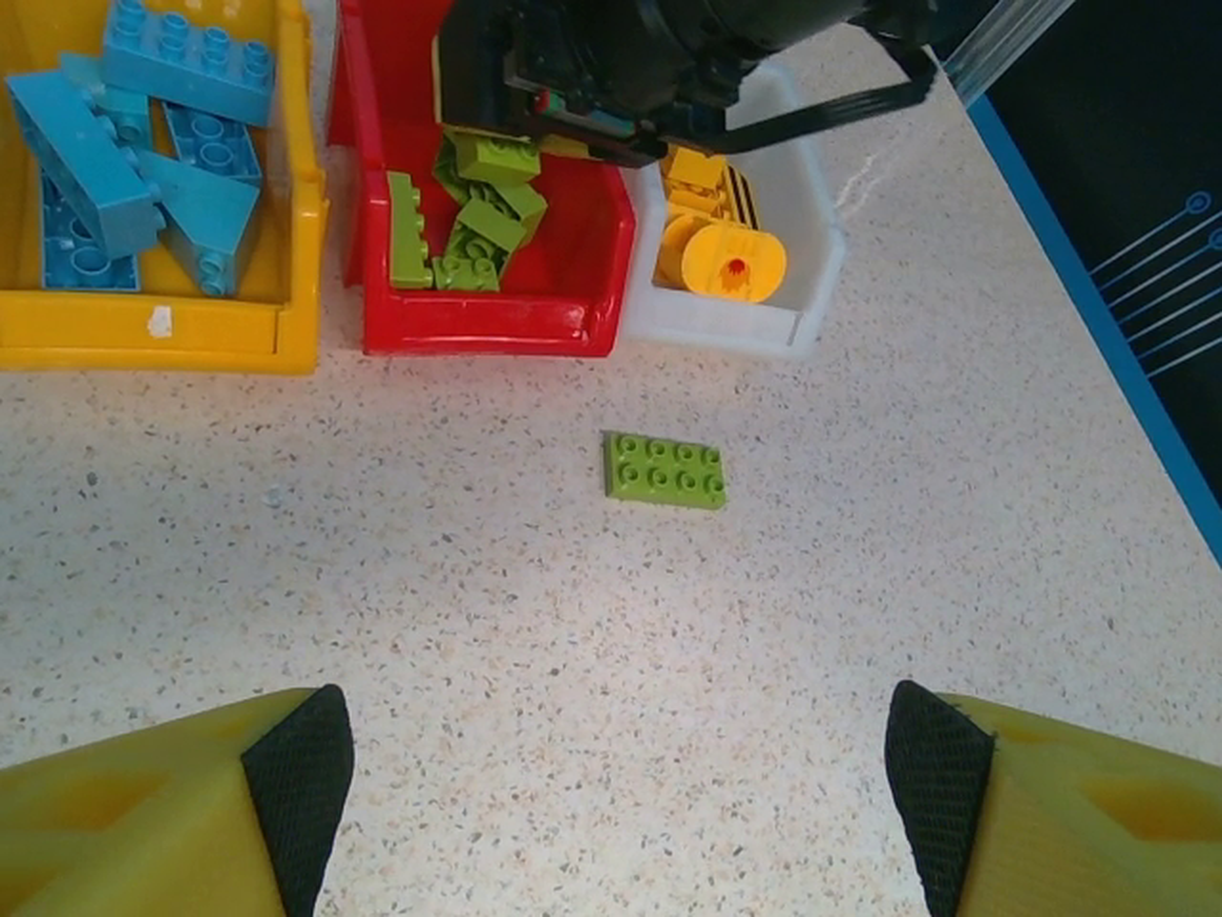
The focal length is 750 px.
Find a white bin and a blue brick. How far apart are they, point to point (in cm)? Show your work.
White bin: at (795, 209), depth ≈ 42.7 cm
Blue brick: at (69, 142), depth ≈ 27.0 cm
Offset in the image plane ≈ 30.6 cm
Depth offset = 42.7 - 27.0 = 15.7 cm
Distance = sqrt(offset in the image plane^2 + depth offset^2) = sqrt(30.6^2 + 15.7^2) = 34.4 cm
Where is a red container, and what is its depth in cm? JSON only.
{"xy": [554, 306], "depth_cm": 34.6}
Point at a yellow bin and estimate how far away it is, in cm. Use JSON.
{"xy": [167, 325], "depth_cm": 27.5}
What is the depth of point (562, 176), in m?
0.388
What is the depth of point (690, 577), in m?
0.367
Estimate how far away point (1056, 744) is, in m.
0.074
